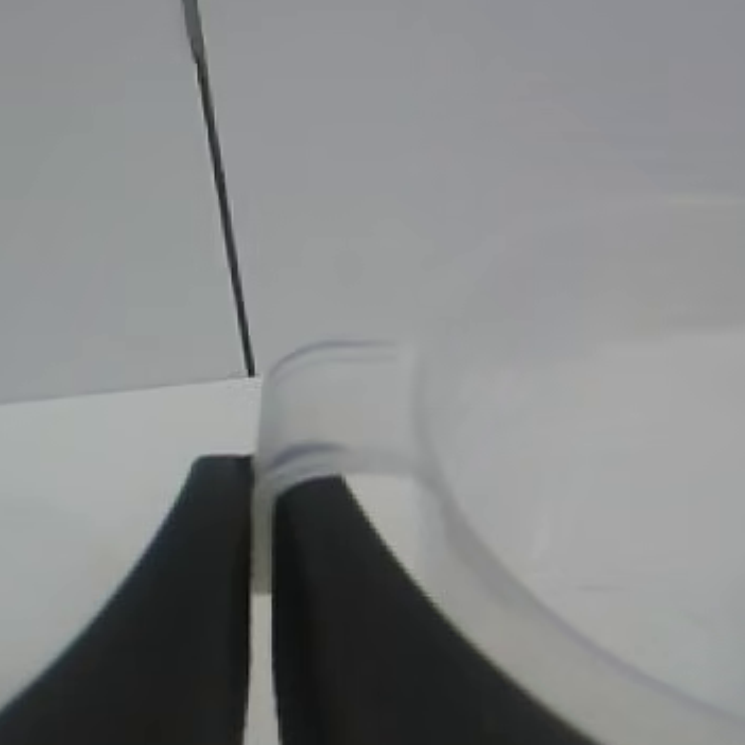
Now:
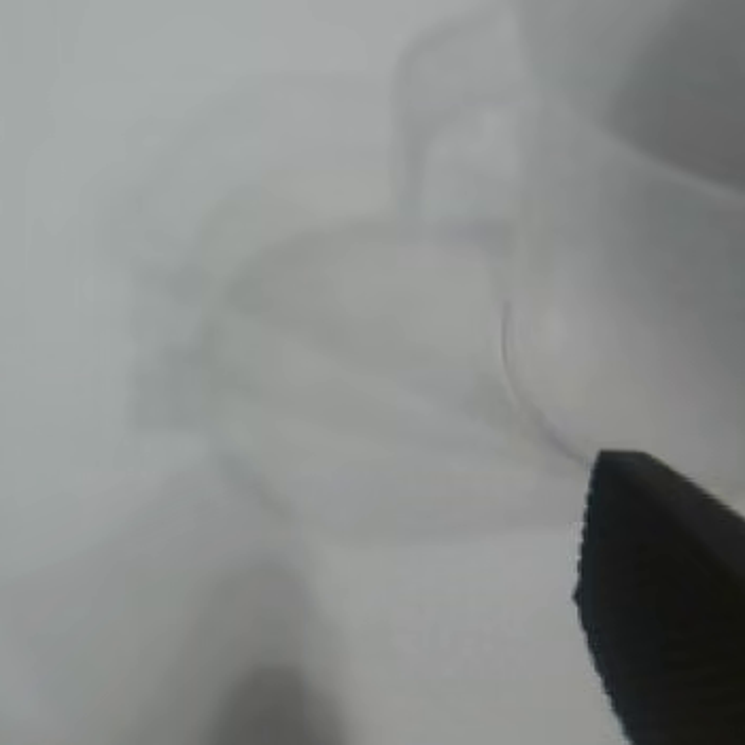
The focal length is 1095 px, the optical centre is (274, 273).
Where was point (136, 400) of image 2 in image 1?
out of view
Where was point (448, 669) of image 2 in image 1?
out of view
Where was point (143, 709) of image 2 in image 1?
out of view
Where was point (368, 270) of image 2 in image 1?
out of view
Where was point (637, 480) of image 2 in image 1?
on the gripper
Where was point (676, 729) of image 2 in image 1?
on the gripper
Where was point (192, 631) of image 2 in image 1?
out of view
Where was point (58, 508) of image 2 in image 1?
out of view
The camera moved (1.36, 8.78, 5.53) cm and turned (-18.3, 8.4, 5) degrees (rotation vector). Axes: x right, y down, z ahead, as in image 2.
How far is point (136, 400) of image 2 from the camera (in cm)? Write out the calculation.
Same point in image 1: out of view, so can't triangulate
Depth by eye: about 21.5 cm
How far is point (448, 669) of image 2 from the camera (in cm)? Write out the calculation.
Same point in image 1: out of view, so can't triangulate
Depth by eye: about 17.8 cm
